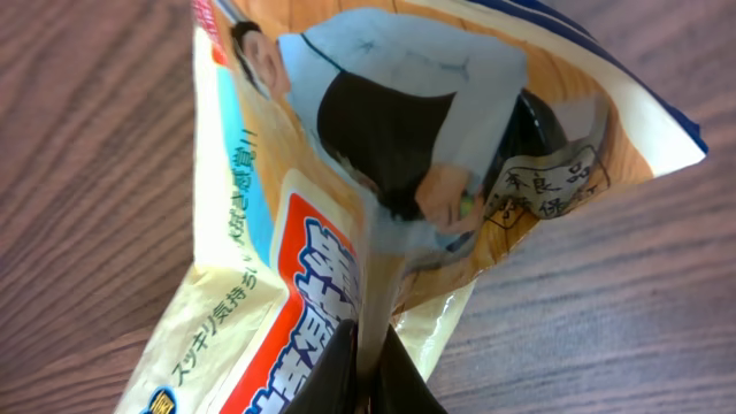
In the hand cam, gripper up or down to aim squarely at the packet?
up
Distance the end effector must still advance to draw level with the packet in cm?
3.1
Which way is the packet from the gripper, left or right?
right
